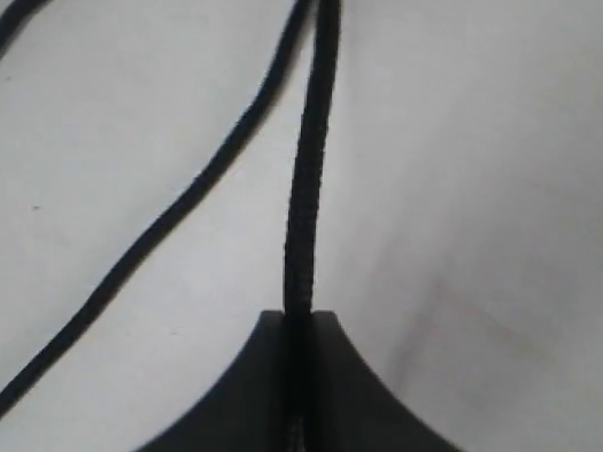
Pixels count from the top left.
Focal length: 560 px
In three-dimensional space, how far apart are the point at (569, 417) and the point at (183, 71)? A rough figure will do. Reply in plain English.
0.19 m or so.
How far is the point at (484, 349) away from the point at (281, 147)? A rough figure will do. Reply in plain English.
Just about 0.11 m.
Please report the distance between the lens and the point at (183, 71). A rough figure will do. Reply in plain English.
I'd say 0.22 m.
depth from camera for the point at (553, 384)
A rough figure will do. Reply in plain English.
About 0.21 m.
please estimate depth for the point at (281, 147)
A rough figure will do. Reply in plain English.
Maybe 0.22 m.
